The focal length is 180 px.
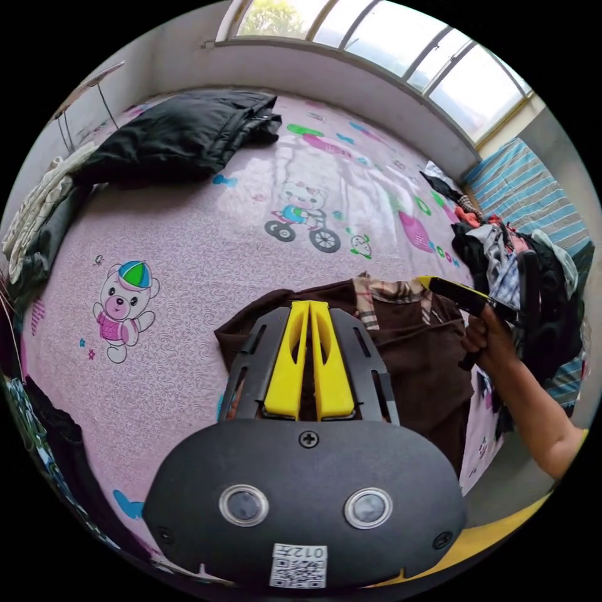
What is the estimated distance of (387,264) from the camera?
13.12 inches

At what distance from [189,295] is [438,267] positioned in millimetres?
588

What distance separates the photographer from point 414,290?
32.0cm

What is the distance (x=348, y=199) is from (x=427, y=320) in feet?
1.06

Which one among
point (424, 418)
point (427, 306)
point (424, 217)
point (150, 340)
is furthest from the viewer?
point (424, 217)

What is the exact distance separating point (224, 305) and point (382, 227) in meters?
0.37

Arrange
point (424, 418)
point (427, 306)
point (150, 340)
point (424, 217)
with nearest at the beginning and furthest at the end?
point (150, 340), point (424, 418), point (427, 306), point (424, 217)

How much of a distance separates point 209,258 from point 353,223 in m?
0.29

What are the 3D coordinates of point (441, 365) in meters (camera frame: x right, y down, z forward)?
(0.286, 0.126, 0.284)

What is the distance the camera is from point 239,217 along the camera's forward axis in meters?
0.27

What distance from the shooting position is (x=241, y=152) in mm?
323

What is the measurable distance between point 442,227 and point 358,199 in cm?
44.1

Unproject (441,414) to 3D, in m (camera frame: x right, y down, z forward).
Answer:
(0.275, 0.217, 0.242)

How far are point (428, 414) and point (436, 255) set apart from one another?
17.15 inches

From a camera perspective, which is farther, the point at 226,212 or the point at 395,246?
the point at 395,246

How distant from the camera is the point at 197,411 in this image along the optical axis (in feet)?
0.55

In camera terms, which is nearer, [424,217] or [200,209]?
[200,209]

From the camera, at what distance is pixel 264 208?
0.28 metres

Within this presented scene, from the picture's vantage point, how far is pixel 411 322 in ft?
0.96

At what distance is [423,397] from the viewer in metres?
0.24

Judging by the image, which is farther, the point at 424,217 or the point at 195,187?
the point at 424,217

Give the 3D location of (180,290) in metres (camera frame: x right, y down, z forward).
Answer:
(-0.167, -0.019, 0.205)

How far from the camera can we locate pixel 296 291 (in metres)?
0.26
